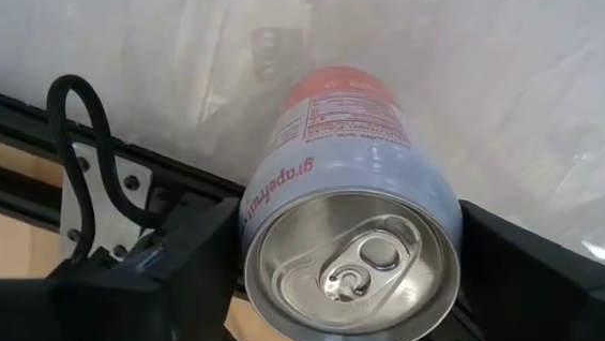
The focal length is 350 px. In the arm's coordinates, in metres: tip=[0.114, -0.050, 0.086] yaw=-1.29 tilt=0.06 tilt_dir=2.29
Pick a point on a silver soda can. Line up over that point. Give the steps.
Silver soda can: pixel (351, 230)
Going straight down, the gripper lands at: (333, 217)
Gap right in the picture ≈ 0.003 m
Gap up in the picture ≈ 0.010 m (measured in the arm's xy plane; from this camera angle, the point appears below the landing spot)
Picture right, in the arm's axes = (cos(yaw), sin(yaw)) = (cos(-1.29), sin(-1.29)) = (0.277, -0.961)
Picture up, in the arm's axes = (-sin(yaw), cos(yaw)) = (0.961, 0.277)
Move = gap right × picture right + gap up × picture up = 0.003 × (0.277, -0.961) + 0.010 × (0.961, 0.277) = (0.010, 0.000) m
New position = tip + move = (0.114, -0.050) + (0.010, 0.000) = (0.124, -0.050) m
Length of the move = √(0.010² + 0.000²) = 0.010 m
Lined up already (within 0.02 m)? 0.010 < 0.02, so yes
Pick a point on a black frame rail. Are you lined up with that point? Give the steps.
Black frame rail: pixel (20, 121)
Going straight down, the gripper lands at: (333, 217)
Gap right in the picture ≈ -0.182 m
Gap up in the picture ≈ 0.004 m
Picture right, in the arm's axes = (cos(yaw), sin(yaw)) = (cos(-1.29), sin(-1.29)) = (0.277, -0.961)
Picture up, in the arm's axes = (-sin(yaw), cos(yaw)) = (0.961, 0.277)
Move = gap right × picture right + gap up × picture up = -0.182 × (0.277, -0.961) + 0.004 × (0.961, 0.277) = (-0.047, 0.176) m
New position = tip + move = (0.114, -0.050) + (-0.047, 0.176) = (0.067, 0.126) m
Length of the move = √((-0.047)² + 0.176²) = 0.182 m
Lined up (within 0.02 m)? 0.182 ≥ 0.02, so no
